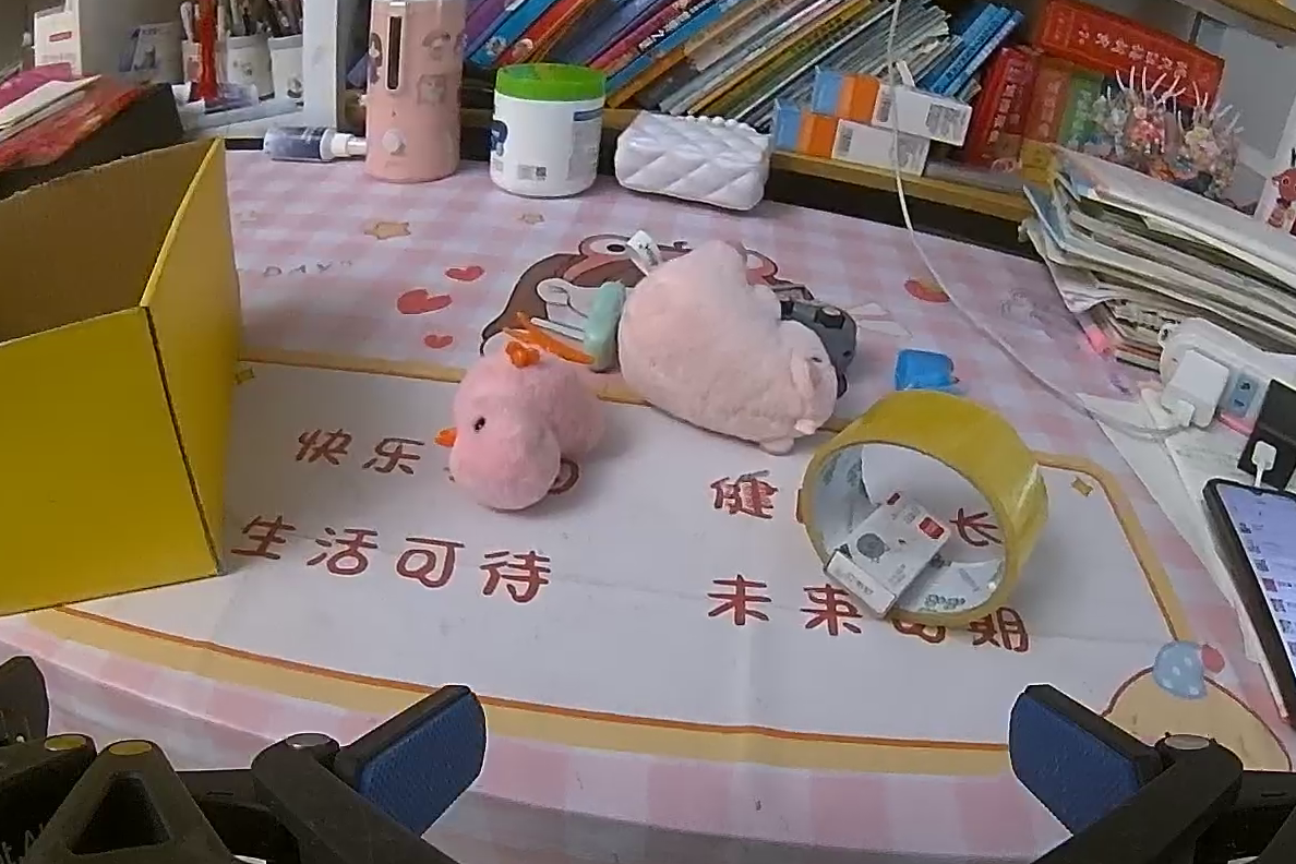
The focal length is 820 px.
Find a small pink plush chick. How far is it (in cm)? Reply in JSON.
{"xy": [523, 435], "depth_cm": 31.0}
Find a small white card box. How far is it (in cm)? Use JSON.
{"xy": [883, 555], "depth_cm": 31.4}
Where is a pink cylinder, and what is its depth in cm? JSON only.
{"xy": [414, 86], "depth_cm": 55.6}
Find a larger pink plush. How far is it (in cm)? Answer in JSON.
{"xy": [730, 354], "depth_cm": 35.7}
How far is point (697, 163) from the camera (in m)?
0.607
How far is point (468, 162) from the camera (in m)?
0.657
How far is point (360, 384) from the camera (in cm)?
38.1
